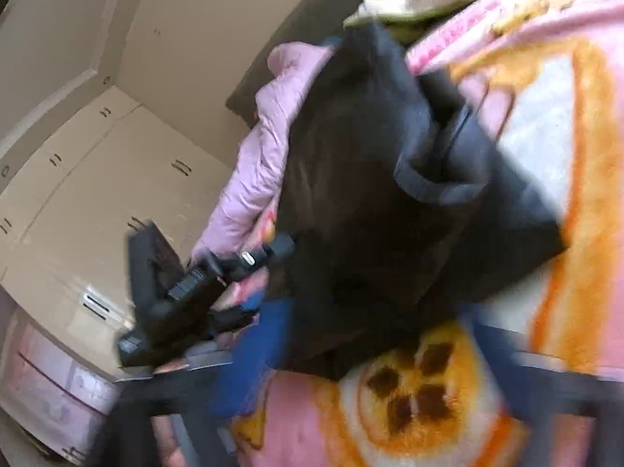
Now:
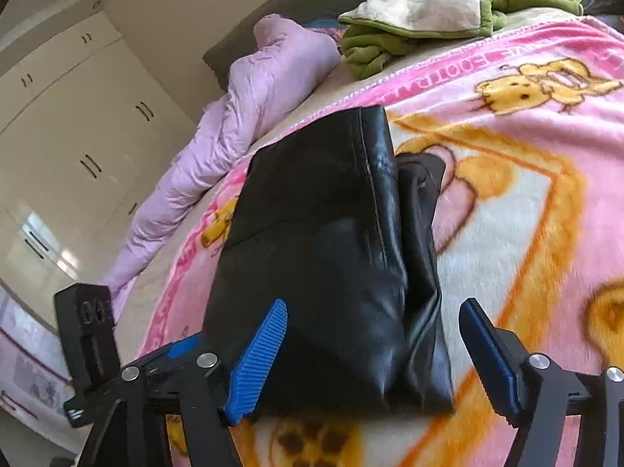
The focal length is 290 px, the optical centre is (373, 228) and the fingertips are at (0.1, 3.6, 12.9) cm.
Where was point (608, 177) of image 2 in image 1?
[616, 33]
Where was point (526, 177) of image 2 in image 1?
[550, 61]
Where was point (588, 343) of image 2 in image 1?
out of view
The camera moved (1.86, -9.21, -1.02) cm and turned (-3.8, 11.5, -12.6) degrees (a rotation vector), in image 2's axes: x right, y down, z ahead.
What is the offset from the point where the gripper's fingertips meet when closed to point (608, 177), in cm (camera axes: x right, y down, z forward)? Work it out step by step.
Match in image 1: (616, 33)
Lens distortion: too large to triangulate
Estimated depth ~ 18.4 cm
Right of the camera ~ 20.2 cm
Down from the camera ~ -4.4 cm
Offset = (right, down, depth) - fingertips = (20.2, -4.4, 18.4) - (0.1, 3.6, 12.9) = (20.1, -8.0, 5.5) cm
Would the fingertips close on that exact spot? no
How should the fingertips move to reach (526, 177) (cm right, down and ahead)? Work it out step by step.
Match in image 1: (550, 61)
Lens distortion: too large to triangulate
Estimated depth ~ 23.8 cm
Right of the camera ~ 14.2 cm
Down from the camera ~ -4.7 cm
Offset = (right, down, depth) - fingertips = (14.2, -4.7, 23.8) - (0.1, 3.6, 12.9) = (14.1, -8.3, 10.9) cm
Would the fingertips close on that exact spot? no
